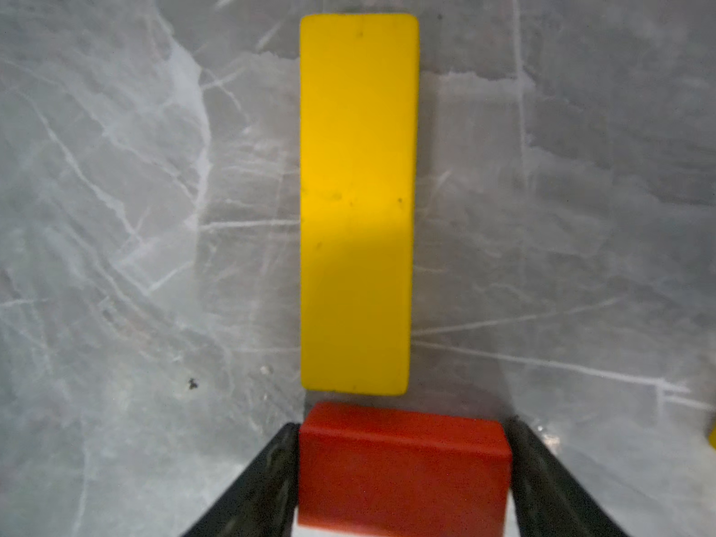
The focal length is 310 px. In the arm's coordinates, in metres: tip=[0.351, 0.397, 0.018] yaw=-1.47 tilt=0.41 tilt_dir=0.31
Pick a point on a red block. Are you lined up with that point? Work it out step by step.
Red block: pixel (403, 471)
Where the gripper would land: (392, 442)
Offset right in the picture ≈ 0.004 m
Offset up in the picture ≈ -0.001 m
Picture right, in the arm's axes = (cos(yaw), sin(yaw)) = (cos(-1.47), sin(-1.47)) = (0.101, -0.995)
Picture up, in the arm's axes = (-sin(yaw), cos(yaw)) = (0.995, 0.101)
Move = offset right * picture right + offset up * picture up = 0.004 * (0.101, -0.995) + (-0.001) * (0.995, 0.101) = (-0.001, -0.004) m
Goal = tip + move = (0.351, 0.397) + (-0.001, -0.004) = (0.350, 0.393) m
Length of the move = sqrt((-0.001)^2 + (-0.004)^2) = 0.004 m
Lined up (within 0.02 m)? 0.004 < 0.02, so yes
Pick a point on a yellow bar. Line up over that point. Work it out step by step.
Yellow bar: pixel (356, 203)
Where the gripper would land: (392, 442)
Offset right in the picture ≈ -0.008 m
Offset up in the picture ≈ 0.066 m
Picture right, in the arm's axes = (cos(yaw), sin(yaw)) = (cos(-1.47), sin(-1.47)) = (0.101, -0.995)
Picture up, in the arm's axes = (-sin(yaw), cos(yaw)) = (0.995, 0.101)
Move = offset right * picture right + offset up * picture up = -0.008 * (0.101, -0.995) + 0.066 * (0.995, 0.101) = (0.065, 0.015) m
Goal = tip + move = (0.351, 0.397) + (0.065, 0.015) = (0.416, 0.412) m
Length of the move = sqrt(0.065^2 + 0.015^2) = 0.067 m
Lined up already (within 0.02 m)? 0.067 >= 0.02, so no
